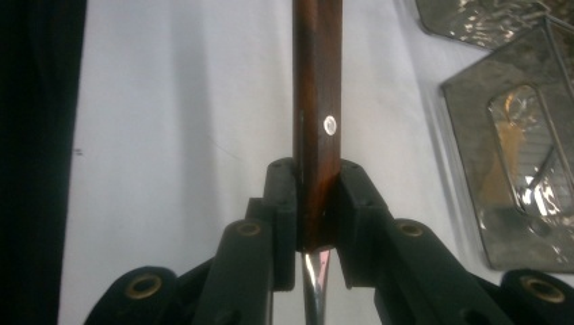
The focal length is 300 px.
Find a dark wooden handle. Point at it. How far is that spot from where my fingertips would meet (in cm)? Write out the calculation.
Where the fingertips would meet: pixel (310, 180), depth ≈ 11.2 cm
Dark wooden handle: pixel (317, 14), depth ≈ 7.3 cm
Forward = object depth - fingertip depth = 7.3 - 11.2 = -3.9 cm
Right of the fingertips ≈ -0.1 cm
Down from the fingertips ≈ -4.4 cm
Distance = √(forward² + right² + down²) = √((-3.9)² + (-0.1)² + (-4.4)²) = 5.9 cm
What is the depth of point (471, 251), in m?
0.203
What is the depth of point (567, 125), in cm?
16.4
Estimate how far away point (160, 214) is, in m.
0.129
